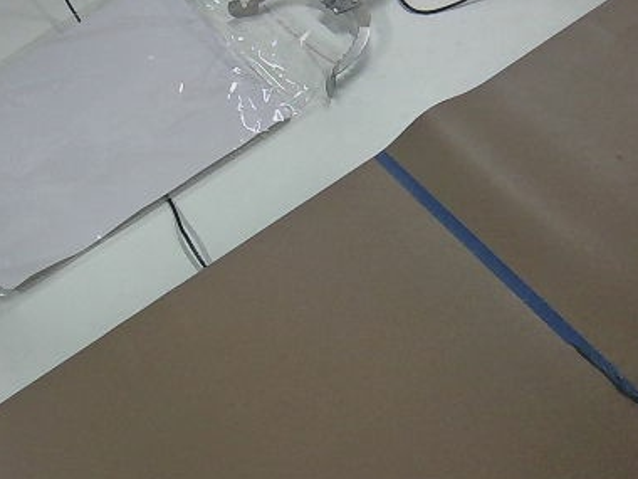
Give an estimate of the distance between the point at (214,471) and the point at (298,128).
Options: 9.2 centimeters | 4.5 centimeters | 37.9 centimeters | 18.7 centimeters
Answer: 37.9 centimeters
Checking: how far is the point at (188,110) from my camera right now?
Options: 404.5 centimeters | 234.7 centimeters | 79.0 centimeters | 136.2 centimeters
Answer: 79.0 centimeters
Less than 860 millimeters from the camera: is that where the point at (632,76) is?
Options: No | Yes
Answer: Yes
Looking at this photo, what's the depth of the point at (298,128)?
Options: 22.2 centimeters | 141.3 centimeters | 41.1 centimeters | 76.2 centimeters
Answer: 76.2 centimeters
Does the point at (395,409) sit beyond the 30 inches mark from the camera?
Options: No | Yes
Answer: No
